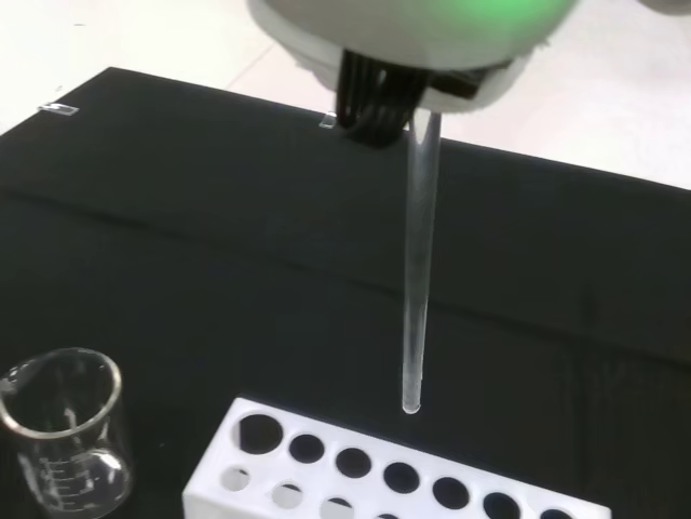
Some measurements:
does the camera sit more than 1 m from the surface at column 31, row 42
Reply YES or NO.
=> YES
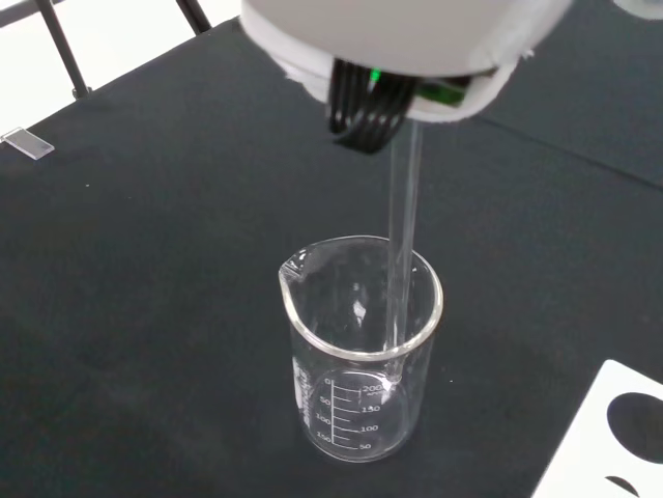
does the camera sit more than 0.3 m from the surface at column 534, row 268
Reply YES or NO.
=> YES
